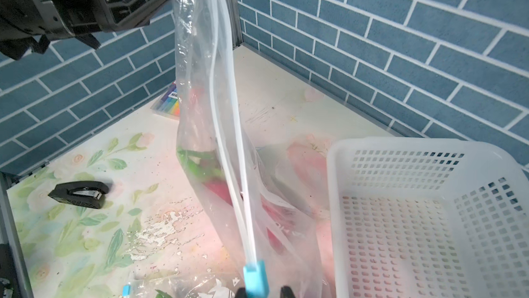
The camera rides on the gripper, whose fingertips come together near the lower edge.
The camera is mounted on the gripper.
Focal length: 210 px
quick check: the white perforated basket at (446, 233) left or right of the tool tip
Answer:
Right.
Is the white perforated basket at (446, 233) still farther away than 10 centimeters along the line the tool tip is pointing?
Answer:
Yes.
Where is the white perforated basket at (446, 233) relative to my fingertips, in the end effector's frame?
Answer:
31.8 centimeters right, 15.9 centimeters down and 22.3 centimeters forward.
